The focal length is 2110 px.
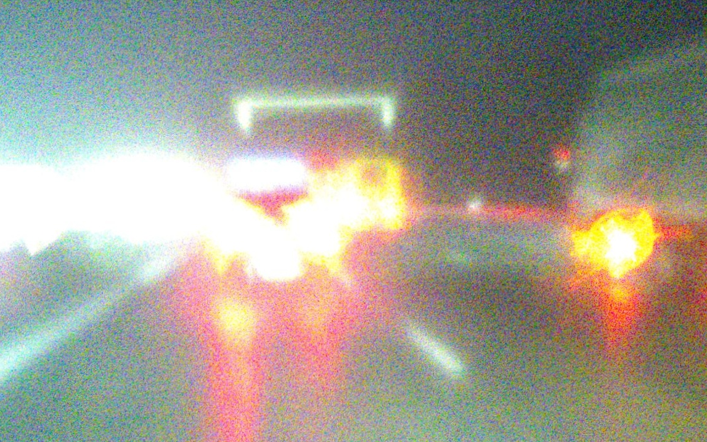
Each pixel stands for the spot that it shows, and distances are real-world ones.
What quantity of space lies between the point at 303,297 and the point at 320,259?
23.3 inches

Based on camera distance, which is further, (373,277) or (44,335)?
(373,277)

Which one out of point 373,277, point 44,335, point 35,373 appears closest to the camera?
point 35,373

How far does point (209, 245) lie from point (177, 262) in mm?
531

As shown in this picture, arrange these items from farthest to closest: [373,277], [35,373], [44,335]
[373,277] > [44,335] > [35,373]

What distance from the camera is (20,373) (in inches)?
692

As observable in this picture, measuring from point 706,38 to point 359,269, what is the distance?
22.1 feet

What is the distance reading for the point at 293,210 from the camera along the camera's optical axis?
3091cm

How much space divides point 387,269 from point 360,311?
73 cm

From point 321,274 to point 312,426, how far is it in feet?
55.6

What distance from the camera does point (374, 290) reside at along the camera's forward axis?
102ft

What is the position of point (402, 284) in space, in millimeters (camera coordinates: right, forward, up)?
(712, 30921, -920)

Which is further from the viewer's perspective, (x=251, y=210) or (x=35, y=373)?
(x=251, y=210)

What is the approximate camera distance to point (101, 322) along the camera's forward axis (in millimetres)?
26115

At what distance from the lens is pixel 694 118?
88.2 feet

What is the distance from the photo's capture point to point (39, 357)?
64.0 feet

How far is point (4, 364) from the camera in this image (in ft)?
58.3

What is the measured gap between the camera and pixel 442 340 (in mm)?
22149

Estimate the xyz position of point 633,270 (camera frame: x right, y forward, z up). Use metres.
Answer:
(4.87, 36.97, -0.86)

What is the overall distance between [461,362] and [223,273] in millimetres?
11674

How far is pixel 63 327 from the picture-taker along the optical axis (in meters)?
23.4

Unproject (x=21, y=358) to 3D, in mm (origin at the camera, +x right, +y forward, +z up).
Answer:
(-2975, 18854, -1224)

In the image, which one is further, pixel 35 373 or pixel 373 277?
pixel 373 277
